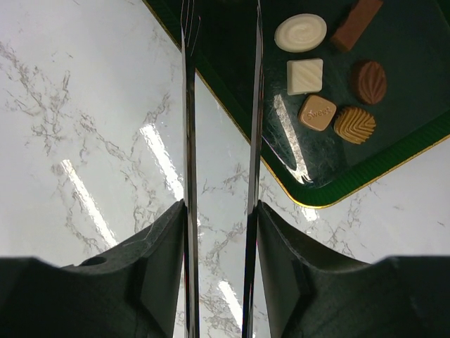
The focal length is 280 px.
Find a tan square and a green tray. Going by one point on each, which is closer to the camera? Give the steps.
Tan square: at (316, 114), depth ≈ 22.5 cm
Green tray: at (318, 167), depth ≈ 24.9 cm
Comparison: 22.5 < 24.9
Closer: tan square
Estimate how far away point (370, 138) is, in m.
0.24
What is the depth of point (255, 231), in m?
0.14
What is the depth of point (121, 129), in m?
0.26
